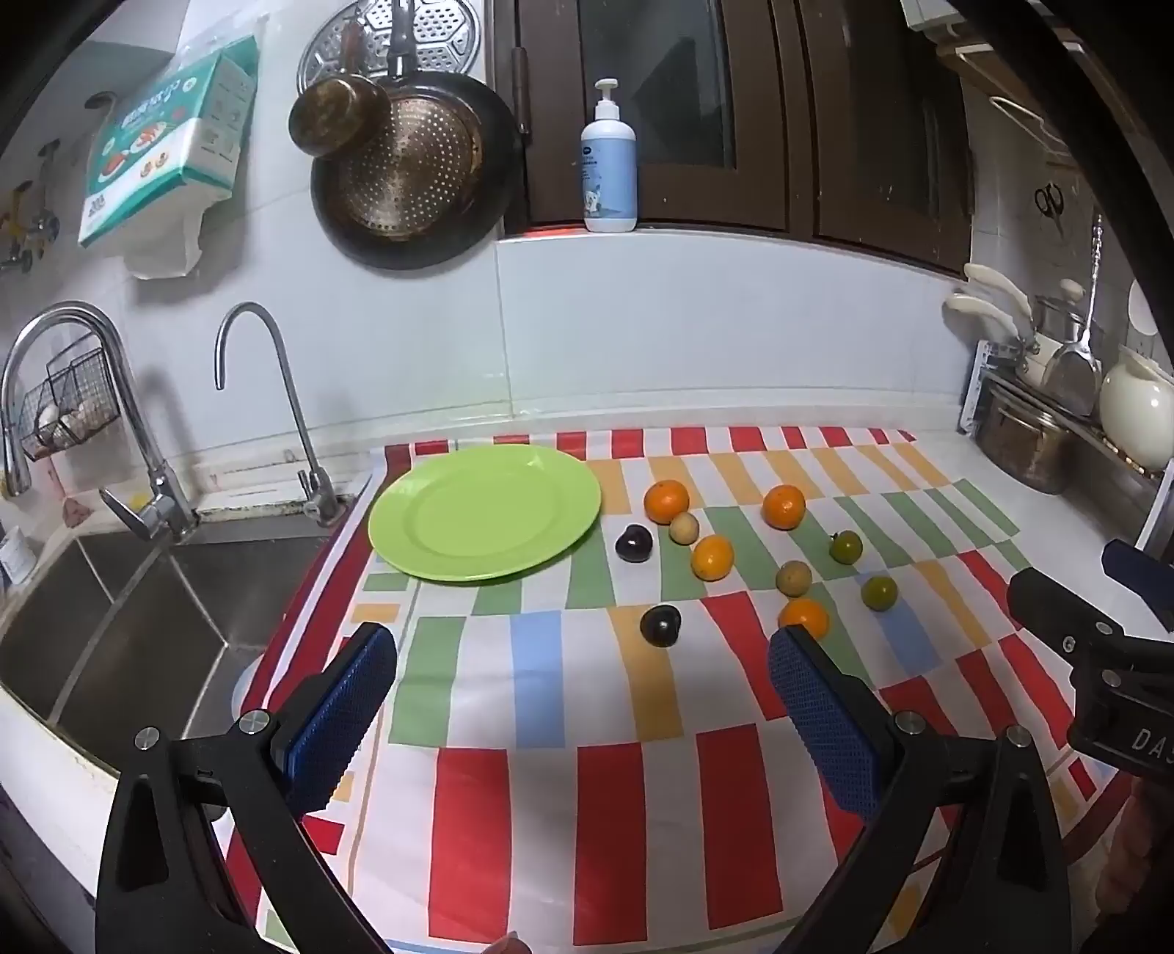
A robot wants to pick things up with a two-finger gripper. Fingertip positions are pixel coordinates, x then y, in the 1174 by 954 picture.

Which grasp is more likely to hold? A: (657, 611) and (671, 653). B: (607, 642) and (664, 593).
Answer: A

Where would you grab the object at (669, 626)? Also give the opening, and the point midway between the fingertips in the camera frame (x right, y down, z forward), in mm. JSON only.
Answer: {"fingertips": [[630, 658], [685, 605]], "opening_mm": 61, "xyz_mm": [52, 88, 289]}

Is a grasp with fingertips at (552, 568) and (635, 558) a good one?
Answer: No

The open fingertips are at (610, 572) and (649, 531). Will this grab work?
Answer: Yes

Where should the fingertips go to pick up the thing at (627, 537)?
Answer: [[602, 551], [665, 553]]

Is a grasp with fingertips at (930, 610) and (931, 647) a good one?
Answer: No

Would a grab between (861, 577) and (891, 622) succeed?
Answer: Yes

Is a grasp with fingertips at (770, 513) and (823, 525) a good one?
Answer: No

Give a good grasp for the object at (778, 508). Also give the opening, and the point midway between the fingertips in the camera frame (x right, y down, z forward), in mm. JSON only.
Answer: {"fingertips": [[748, 511], [816, 523]], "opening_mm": 65, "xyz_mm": [182, 17, 381]}

